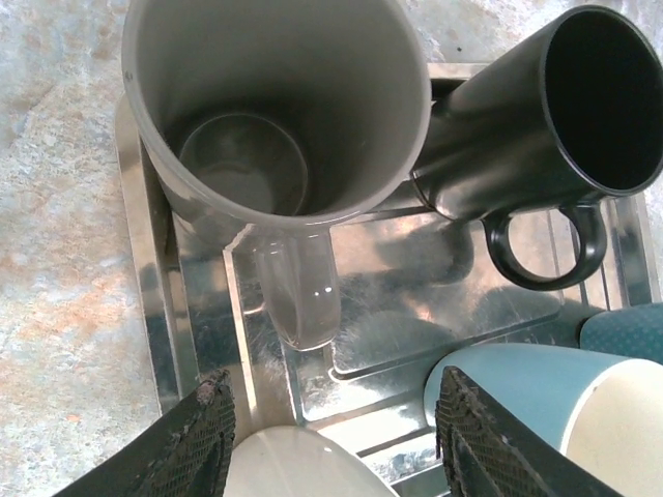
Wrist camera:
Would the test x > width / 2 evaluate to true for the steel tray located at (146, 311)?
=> no
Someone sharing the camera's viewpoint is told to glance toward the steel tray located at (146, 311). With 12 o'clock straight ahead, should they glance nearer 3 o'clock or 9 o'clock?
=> 9 o'clock
